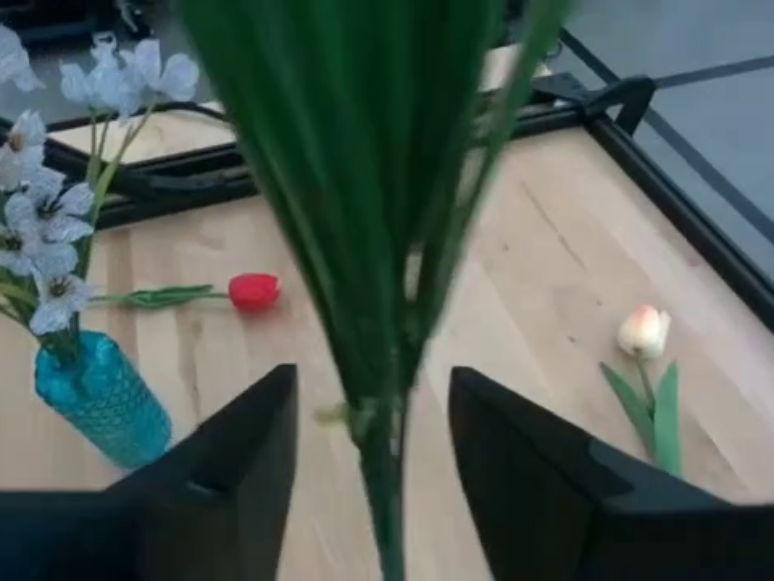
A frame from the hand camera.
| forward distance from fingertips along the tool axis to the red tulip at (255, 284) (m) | 0.339 |
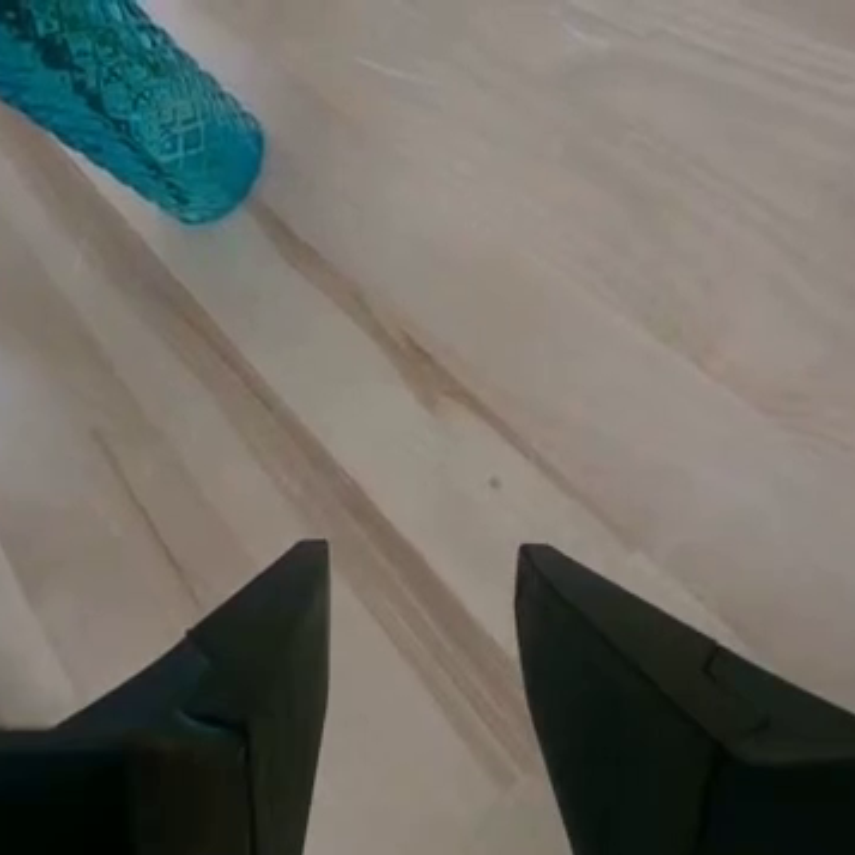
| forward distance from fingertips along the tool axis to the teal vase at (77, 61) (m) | 0.178 |
